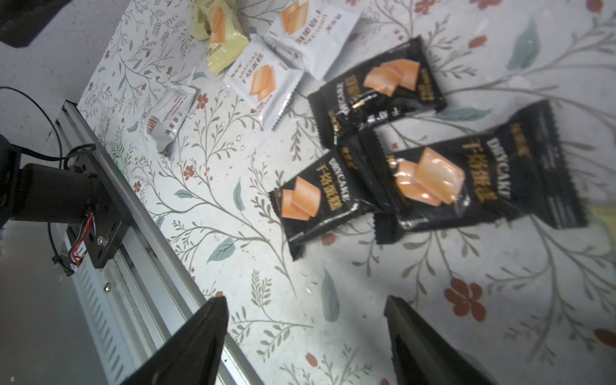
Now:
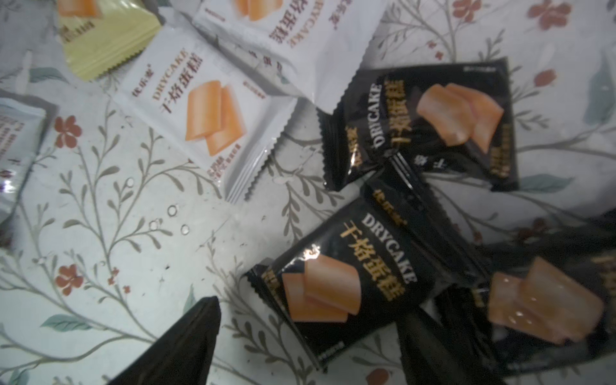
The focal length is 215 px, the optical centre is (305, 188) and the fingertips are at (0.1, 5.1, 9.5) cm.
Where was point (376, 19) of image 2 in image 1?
[352, 26]
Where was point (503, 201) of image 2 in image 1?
[433, 127]
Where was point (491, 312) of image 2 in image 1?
[400, 189]
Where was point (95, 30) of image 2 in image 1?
[221, 48]
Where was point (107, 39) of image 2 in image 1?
[226, 52]
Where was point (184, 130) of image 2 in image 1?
[249, 90]
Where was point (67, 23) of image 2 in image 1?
[211, 46]
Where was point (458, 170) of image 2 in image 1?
[410, 110]
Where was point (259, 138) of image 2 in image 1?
[283, 93]
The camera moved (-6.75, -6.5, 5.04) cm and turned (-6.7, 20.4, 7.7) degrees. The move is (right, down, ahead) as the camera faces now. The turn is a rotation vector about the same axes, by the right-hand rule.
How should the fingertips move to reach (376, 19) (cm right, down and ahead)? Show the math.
Same point in image 1: (352, 26)
Lens distortion: small
Without the rotation = (352, 26) rotated by (6.7, -20.4, -7.7) degrees = (249, -18)
Disparity in x = 249 - 376 = -127 px
Pixels from centre = 249 - 305 = -56 px
Depth = (focal length * move right - pixels from centre * move ahead) / disparity = (215 * (-6.75) - (-56) * 5.04) / (-127) = (-1451.25 - (-282.24)) / (-127) = -1169.01 / (-127) = 9.2 cm
Right of the camera ≈ 3.0 cm
Down from the camera ≈ -6.8 cm
From the fingertips = (right, down, depth) - fingertips = (3.0, -6.8, 9.2) - (0.1, 5.1, 9.5) = (2.9, -11.9, -0.3) cm
Between the fingers? no
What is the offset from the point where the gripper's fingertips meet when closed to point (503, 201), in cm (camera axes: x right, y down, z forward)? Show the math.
Same point in image 1: (433, 127)
Lens distortion: small
Without the rotation = (433, 127) rotated by (6.7, -20.4, -7.7) degrees = (338, 98)
Disparity in x = 338 - 503 = -165 px
Pixels from centre = 338 - 305 = 33 px
Depth = (focal length * move right - pixels from centre * move ahead) / disparity = (215 * (-6.75) - 33 * 5.04) / (-165) = (-1451.25 - 166.32) / (-165) = -1617.57 / (-165) = 9.8 cm
Right of the camera = (x - centre x) * depth / focal length = (503 - 305) * 9.8 / 215 = 9.0 cm
Down from the camera = (y - centre y) * depth / focal length = (201 - 188) * 9.8 / 215 = 0.6 cm
From the fingertips = (right, down, depth) - fingertips = (9.0, 0.6, 9.8) - (0.1, 5.1, 9.5) = (8.9, -4.5, 0.3) cm
Between the fingers? no
